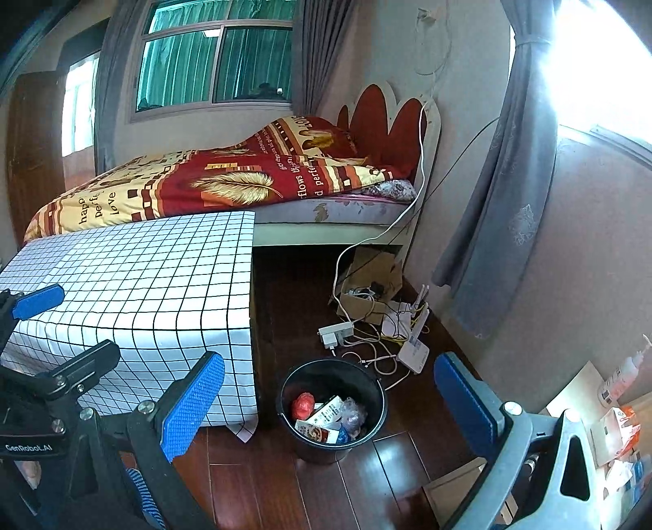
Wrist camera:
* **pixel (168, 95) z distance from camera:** 1443 mm
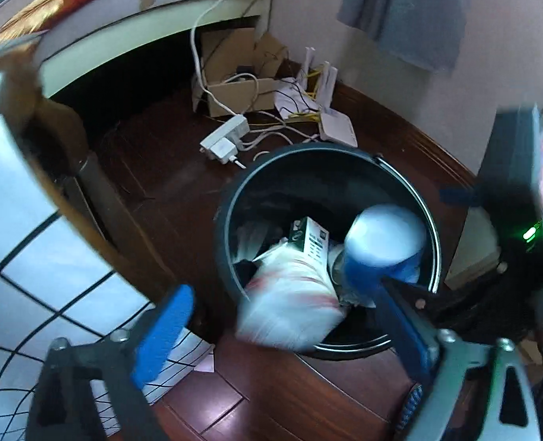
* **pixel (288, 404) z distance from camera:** 326 mm
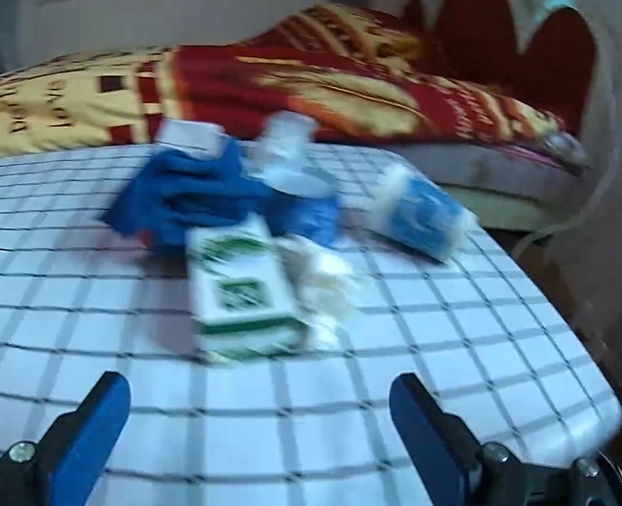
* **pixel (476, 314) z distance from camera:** 266 mm
